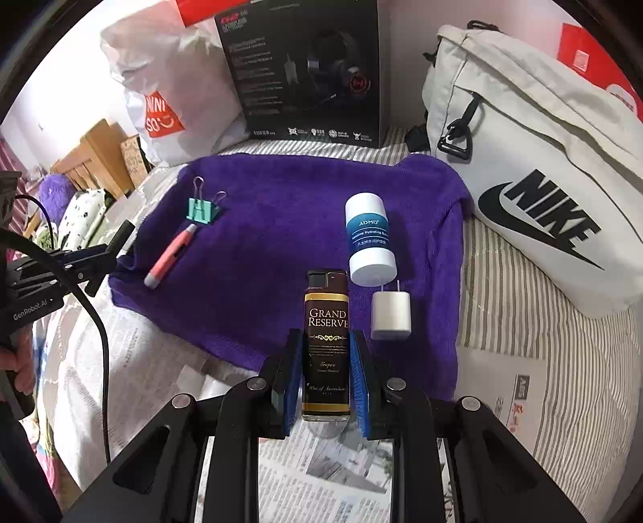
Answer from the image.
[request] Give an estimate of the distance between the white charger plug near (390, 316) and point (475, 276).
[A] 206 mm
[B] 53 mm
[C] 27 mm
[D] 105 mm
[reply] [D] 105 mm
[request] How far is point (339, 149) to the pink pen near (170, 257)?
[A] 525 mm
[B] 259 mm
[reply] [B] 259 mm
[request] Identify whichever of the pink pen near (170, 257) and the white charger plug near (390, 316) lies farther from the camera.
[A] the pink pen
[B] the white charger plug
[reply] [A] the pink pen
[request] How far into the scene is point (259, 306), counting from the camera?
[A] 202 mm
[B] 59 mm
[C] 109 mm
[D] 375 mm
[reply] [A] 202 mm
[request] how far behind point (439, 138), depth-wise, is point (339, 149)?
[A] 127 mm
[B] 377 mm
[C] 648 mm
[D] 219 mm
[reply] [A] 127 mm
